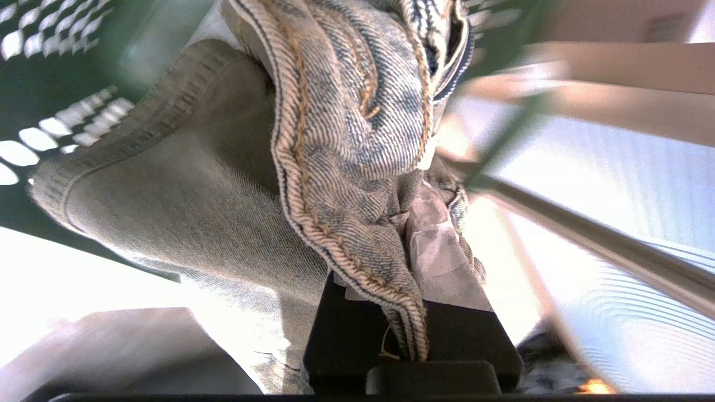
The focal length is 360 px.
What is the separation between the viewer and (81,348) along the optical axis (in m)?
0.52

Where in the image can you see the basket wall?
(51, 84)
